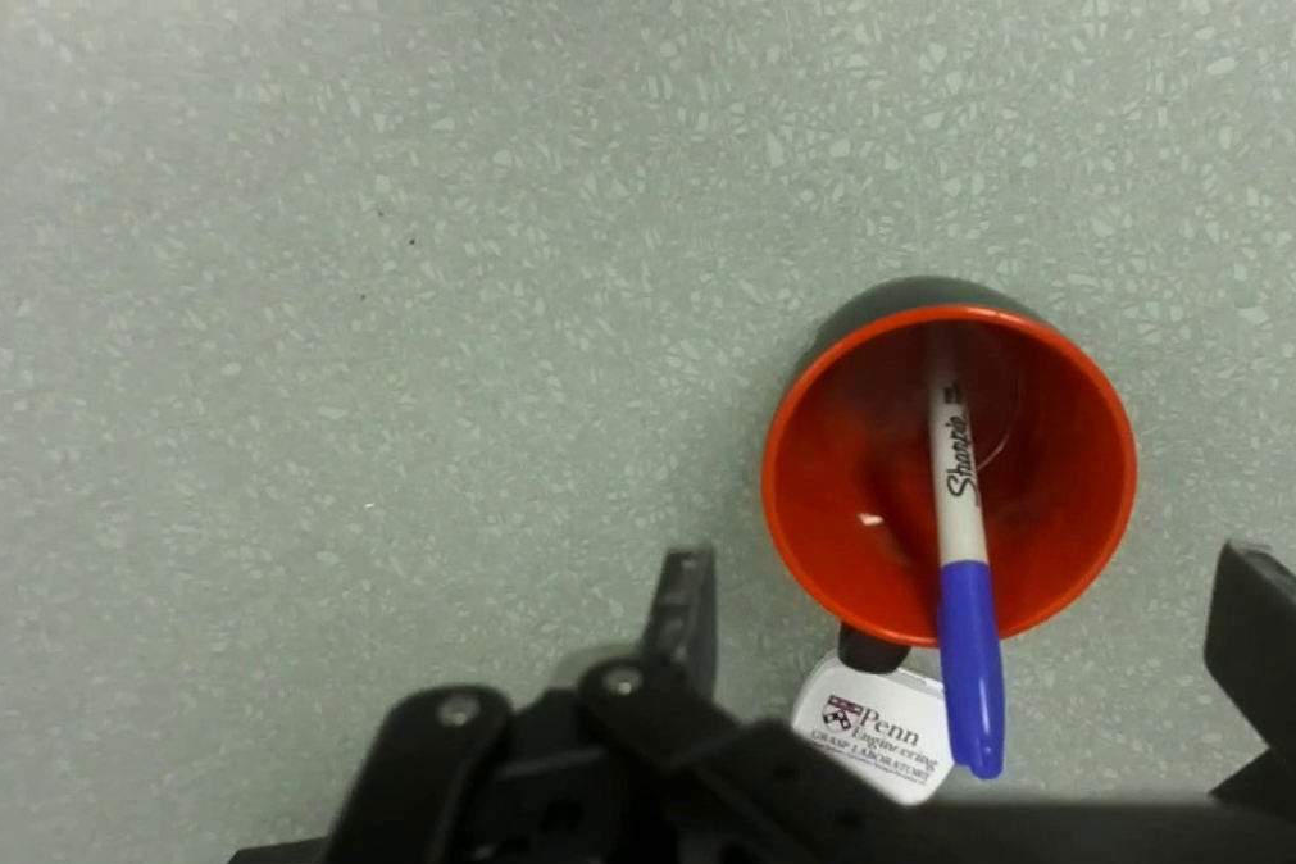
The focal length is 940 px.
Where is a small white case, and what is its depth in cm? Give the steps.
Location: (869, 731)
Endpoints: (813, 670), (953, 765)
Apparent size = sqrt((953 - 813)**2 + (765 - 670)**2) = 169 px
Actual size ~ 6.3 cm
Distance = focal length * actual size / apparent size = 940 * 6.3 / 169 = 35.0 cm
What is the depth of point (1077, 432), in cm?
25.0
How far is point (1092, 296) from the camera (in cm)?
28.9
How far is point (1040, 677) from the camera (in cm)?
33.8
